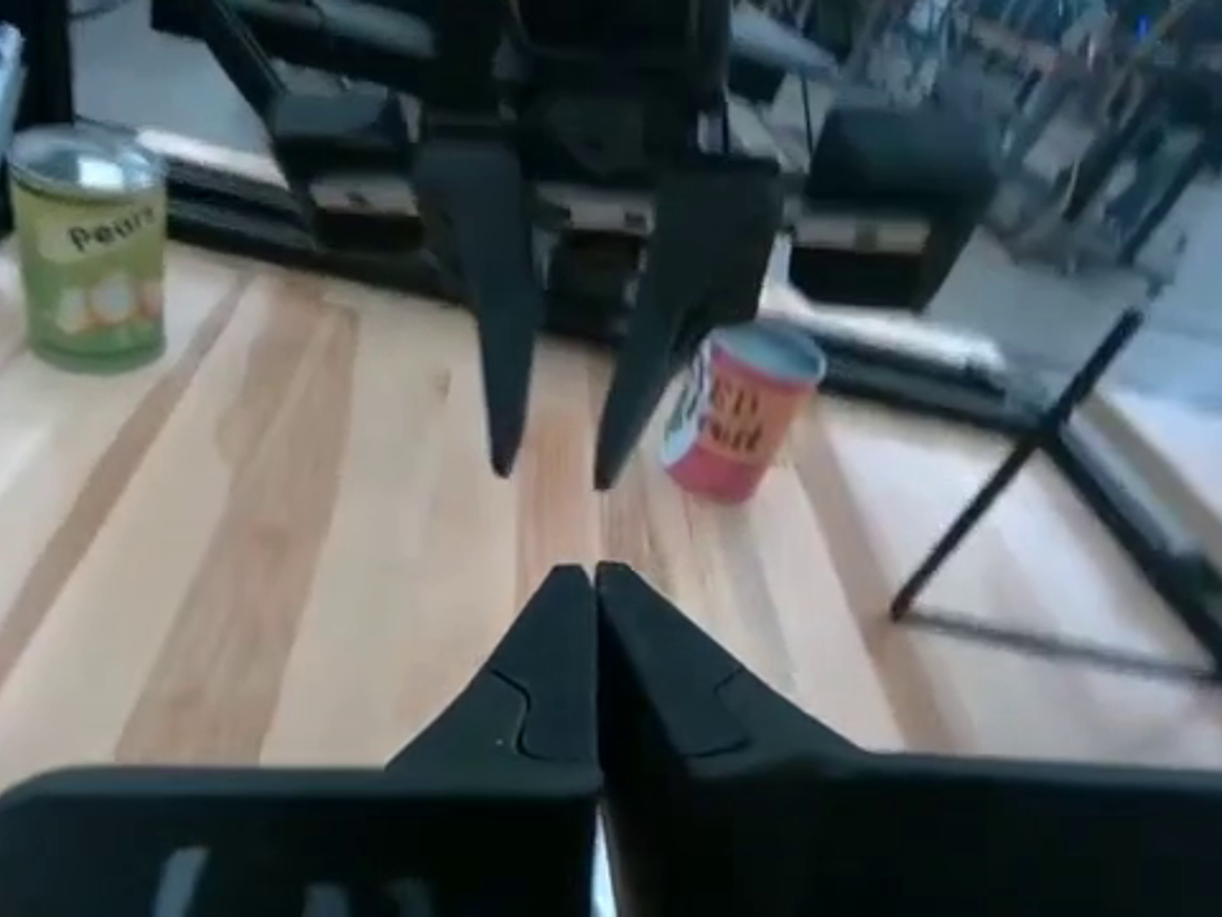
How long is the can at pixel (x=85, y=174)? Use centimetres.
The longest side of the can at pixel (x=85, y=174) is approximately 11.8 cm.
